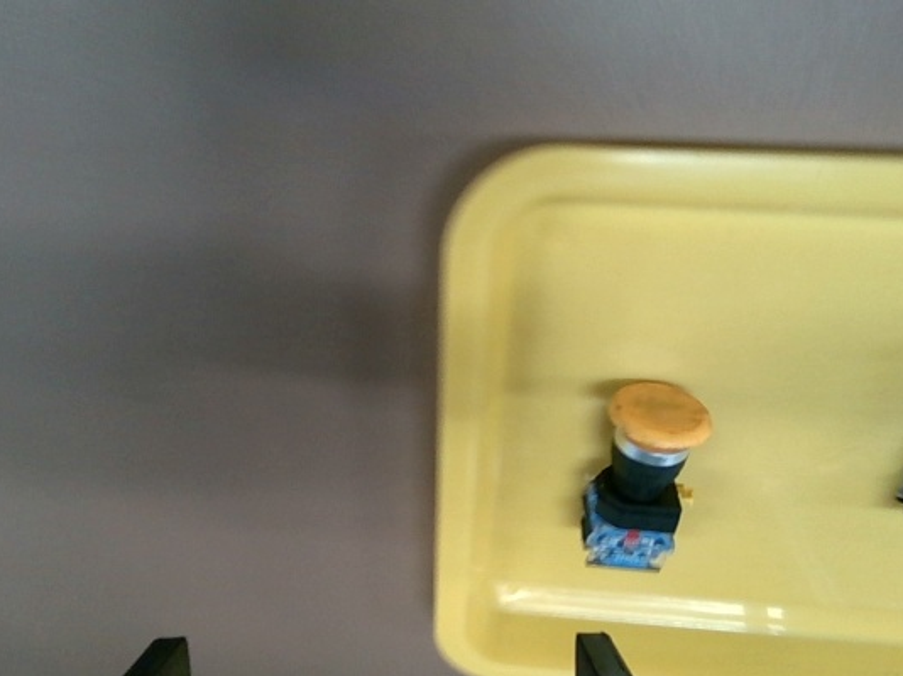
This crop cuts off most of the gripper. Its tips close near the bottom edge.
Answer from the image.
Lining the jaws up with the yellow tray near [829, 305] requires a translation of 161 millimeters right and 88 millimeters up.
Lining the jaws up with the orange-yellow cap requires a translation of 101 millimeters right and 48 millimeters up.
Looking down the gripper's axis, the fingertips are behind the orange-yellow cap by 91 millimeters.
